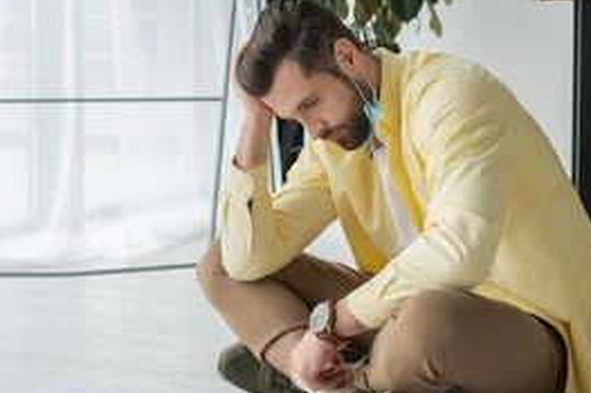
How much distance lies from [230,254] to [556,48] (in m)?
2.36

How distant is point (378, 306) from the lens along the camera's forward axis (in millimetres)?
1827

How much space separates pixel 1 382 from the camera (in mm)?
2300

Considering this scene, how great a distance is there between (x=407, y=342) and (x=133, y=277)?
164cm

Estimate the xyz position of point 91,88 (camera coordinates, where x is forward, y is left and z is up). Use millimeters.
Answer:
(3680, 598, 317)

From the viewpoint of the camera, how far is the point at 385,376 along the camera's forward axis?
6.02 feet

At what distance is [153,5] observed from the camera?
384 centimetres

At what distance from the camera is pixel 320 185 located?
84.1 inches

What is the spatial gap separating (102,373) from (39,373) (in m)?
0.12

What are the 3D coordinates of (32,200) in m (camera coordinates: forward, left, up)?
(3.55, 0.74, -0.01)

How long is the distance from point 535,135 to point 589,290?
0.87ft

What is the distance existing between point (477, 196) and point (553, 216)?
231 millimetres

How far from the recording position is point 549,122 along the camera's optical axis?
4.18 metres

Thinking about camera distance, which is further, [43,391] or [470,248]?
[43,391]

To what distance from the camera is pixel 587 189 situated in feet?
7.68

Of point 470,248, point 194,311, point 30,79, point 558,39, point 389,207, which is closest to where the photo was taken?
point 470,248

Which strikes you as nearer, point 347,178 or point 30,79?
point 347,178

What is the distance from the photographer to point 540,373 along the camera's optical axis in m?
1.93

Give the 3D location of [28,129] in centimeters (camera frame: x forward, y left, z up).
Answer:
(353, 75, 19)

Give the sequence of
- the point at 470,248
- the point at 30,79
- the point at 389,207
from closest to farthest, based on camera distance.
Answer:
the point at 470,248 → the point at 389,207 → the point at 30,79

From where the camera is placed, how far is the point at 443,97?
1.85m

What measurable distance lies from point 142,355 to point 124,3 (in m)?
1.54

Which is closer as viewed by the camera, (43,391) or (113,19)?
(43,391)
